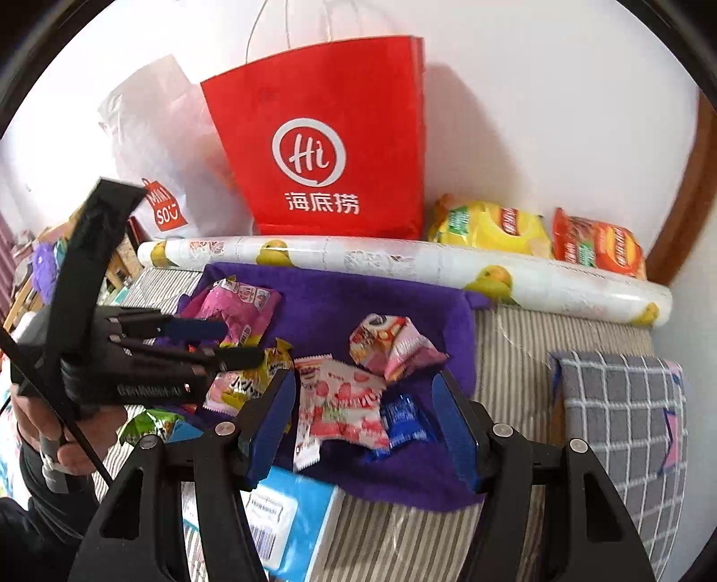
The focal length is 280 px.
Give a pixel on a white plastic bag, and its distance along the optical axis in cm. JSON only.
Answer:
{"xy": [152, 147], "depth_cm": 22.9}

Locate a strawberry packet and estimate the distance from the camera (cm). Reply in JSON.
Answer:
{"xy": [344, 398], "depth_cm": 20.7}

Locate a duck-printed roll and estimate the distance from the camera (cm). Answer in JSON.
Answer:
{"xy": [403, 268], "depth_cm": 28.2}

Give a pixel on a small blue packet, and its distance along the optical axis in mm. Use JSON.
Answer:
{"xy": [403, 416], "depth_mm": 217}

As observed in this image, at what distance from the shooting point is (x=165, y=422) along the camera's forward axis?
0.648ft

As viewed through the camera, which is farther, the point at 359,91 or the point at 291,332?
the point at 291,332

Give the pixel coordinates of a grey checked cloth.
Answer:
(623,421)

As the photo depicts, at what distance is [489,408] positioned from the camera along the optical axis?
0.233 m

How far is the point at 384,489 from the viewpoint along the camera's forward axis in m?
0.170

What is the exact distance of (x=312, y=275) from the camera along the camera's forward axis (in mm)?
312

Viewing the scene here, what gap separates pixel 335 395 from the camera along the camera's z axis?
0.207 m

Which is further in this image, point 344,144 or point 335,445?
point 344,144

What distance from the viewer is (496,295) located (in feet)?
0.871

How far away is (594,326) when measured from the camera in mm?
266

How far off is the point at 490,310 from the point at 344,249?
0.598 feet

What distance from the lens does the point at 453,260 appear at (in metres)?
0.268

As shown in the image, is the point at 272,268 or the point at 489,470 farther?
the point at 272,268

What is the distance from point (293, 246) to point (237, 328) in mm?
111

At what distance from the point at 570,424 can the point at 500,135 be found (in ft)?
1.136

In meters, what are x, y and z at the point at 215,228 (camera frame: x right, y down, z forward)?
(-0.220, -0.113, 0.355)

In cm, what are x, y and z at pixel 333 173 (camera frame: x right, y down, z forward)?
(-3.2, -13.8, 26.7)

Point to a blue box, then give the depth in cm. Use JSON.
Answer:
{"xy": [287, 514], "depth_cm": 14.2}

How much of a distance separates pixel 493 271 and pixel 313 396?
209mm
